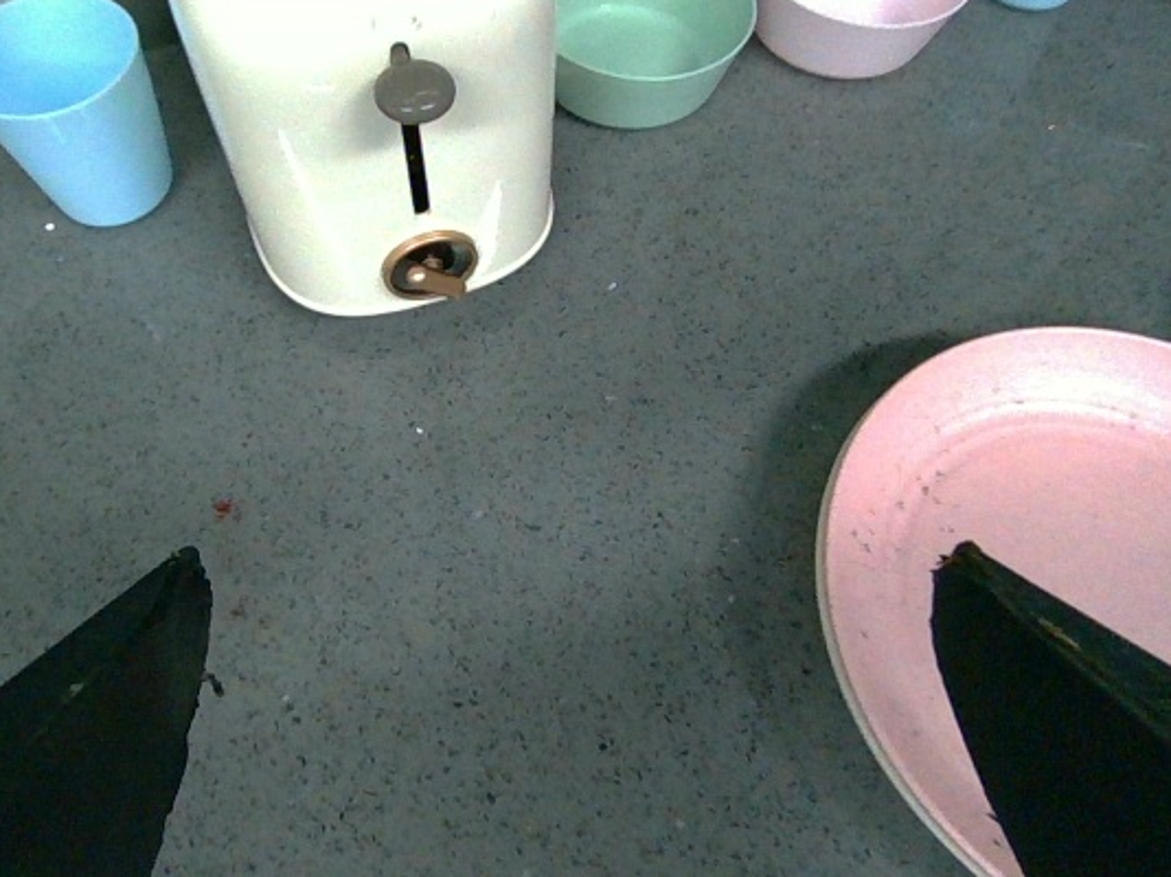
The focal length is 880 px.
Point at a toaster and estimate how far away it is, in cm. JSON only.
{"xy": [365, 14], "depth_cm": 26.3}
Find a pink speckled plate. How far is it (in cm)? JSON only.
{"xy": [1038, 446], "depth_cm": 35.4}
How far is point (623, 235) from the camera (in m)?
0.42
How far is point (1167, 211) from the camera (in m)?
0.43
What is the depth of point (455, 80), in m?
0.28
